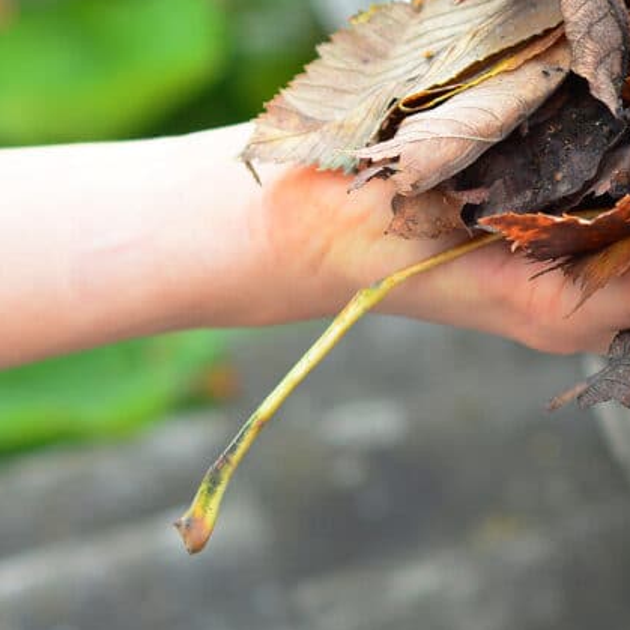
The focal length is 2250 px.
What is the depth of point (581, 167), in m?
0.49
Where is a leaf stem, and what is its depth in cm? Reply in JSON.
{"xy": [286, 385], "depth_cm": 47.8}
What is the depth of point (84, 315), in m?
0.55
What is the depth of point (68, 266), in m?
0.55
